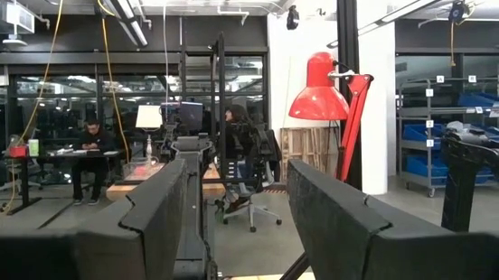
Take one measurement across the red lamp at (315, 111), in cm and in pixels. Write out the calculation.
Physical span ~ 13.6 cm
Edges: (291, 105), (360, 123)
Span in the image = sqrt((360 - 291)**2 + (123 - 105)**2) = 71 px
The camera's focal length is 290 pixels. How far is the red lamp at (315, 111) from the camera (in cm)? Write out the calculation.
Distance from the camera = focal length * physical span / span in the image = 290 * 13.6 / 71 = 55.5 cm
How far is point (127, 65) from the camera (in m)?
5.048
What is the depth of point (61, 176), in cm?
483.8
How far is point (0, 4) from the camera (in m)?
4.044
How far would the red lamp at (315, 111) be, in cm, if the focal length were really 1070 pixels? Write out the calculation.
Distance from the camera = focal length * physical span / span in the image = 1070 * 13.6 / 71 = 205.0 cm
